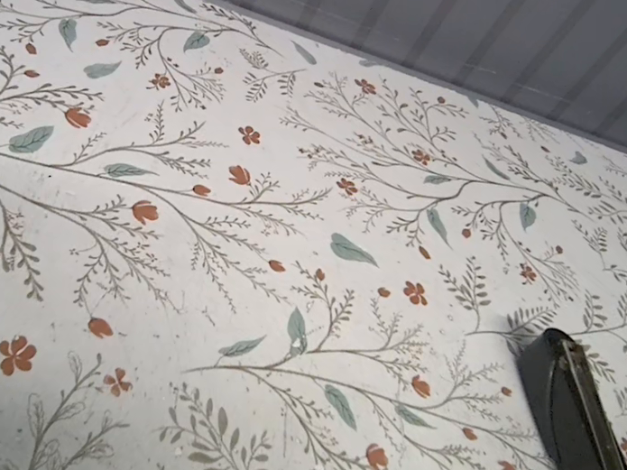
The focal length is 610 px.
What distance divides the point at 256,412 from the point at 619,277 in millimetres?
336

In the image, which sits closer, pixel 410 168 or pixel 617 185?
pixel 410 168

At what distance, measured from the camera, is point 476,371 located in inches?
14.86

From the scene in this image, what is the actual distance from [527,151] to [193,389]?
0.400 metres

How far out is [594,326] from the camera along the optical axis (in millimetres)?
458

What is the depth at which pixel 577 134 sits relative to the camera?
0.638 metres

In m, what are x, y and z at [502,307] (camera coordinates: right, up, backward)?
(0.116, -0.041, -0.423)

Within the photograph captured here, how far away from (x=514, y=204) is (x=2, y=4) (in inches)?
15.99

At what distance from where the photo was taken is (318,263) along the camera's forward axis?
14.51 inches

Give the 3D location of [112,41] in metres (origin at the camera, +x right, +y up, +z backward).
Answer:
(-0.143, 0.128, -0.403)

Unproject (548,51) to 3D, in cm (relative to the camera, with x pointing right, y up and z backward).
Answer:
(21.9, 16.7, -62.0)

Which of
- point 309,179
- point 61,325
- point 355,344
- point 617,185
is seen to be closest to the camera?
point 61,325

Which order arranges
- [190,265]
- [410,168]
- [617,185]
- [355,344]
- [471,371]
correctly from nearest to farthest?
[190,265] → [355,344] → [471,371] → [410,168] → [617,185]

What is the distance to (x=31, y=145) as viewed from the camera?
1.045 feet

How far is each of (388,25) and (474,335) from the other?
306mm

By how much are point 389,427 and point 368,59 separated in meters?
0.325

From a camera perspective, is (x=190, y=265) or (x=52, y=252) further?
(x=190, y=265)

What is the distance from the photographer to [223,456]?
27.2 cm

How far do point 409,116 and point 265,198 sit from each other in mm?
186

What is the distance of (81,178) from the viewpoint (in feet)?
1.058

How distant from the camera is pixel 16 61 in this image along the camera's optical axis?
35.0 cm

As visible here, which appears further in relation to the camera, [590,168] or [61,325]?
[590,168]

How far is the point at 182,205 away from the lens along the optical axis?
0.346 m
